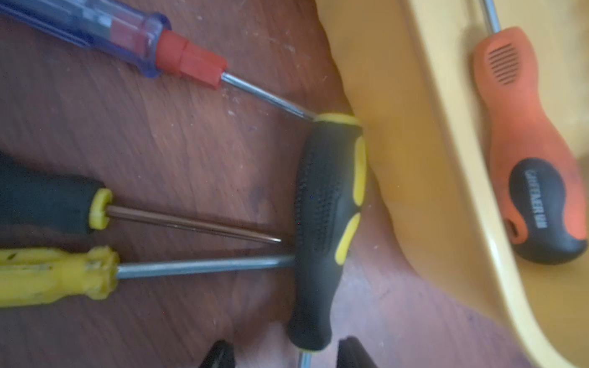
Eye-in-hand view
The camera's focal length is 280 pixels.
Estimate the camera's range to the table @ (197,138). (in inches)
Approximately 4.6 in.
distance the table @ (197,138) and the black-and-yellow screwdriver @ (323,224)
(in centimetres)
Approximately 6.1 cm.
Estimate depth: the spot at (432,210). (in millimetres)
Approximately 92 mm.
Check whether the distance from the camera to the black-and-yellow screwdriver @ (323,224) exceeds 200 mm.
No.
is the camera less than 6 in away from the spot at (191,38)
Yes.
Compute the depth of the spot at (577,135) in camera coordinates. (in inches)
Approximately 6.3 in.
